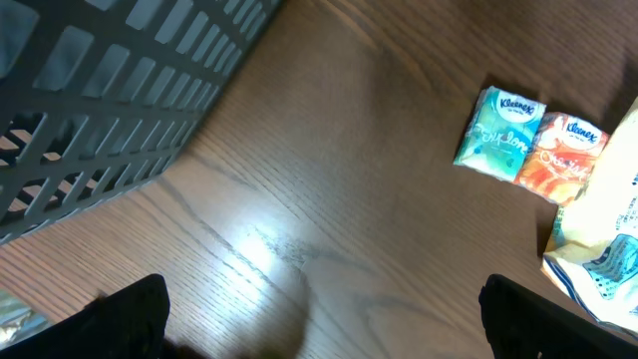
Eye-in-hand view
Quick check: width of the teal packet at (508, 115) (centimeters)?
I'd estimate 5.4 centimeters.
